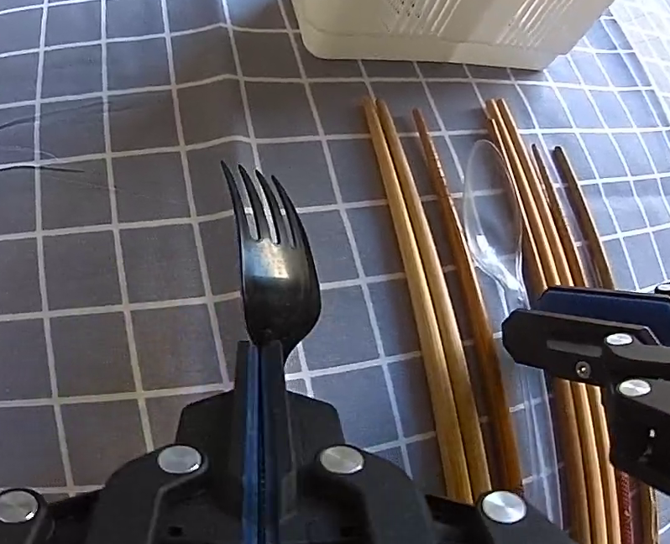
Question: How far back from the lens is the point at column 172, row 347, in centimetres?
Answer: It's roughly 14.9 cm from the lens.

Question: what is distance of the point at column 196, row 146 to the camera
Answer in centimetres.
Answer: It's about 17.1 cm away.

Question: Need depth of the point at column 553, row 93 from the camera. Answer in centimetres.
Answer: Its depth is about 23.1 cm.

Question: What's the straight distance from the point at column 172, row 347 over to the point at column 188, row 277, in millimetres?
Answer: 23 mm

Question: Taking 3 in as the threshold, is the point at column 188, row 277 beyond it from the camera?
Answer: yes

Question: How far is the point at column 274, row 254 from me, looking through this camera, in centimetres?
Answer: 13.3 cm, roughly.

